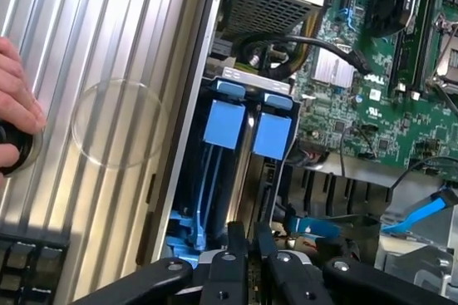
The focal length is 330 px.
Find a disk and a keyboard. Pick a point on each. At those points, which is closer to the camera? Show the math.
Disk: pixel (117, 124), depth ≈ 34.3 cm
Keyboard: pixel (6, 263), depth ≈ 28.9 cm
Compare the depths: 28.9 < 34.3
Closer to the camera: keyboard
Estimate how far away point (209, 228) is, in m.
0.217
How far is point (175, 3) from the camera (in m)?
0.361
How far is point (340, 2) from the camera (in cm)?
36.8
